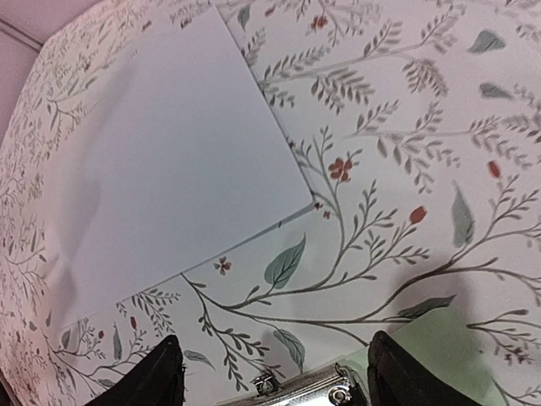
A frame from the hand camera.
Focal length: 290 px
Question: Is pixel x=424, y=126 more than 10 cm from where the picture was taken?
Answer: Yep.

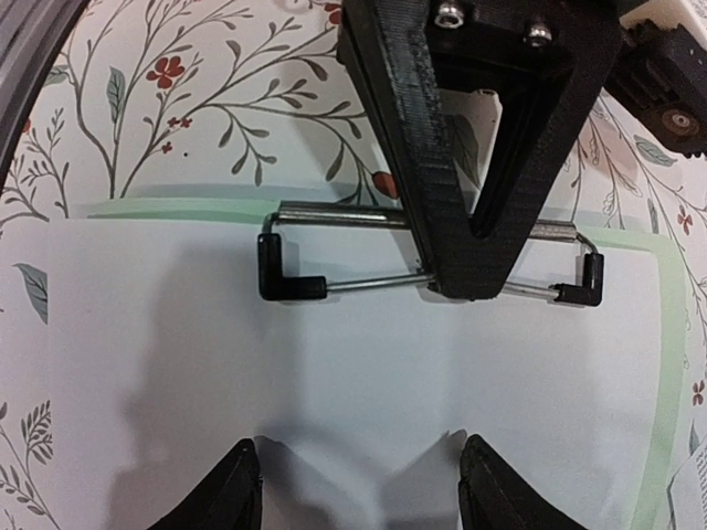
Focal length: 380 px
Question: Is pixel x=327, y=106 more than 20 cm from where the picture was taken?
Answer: Nope.

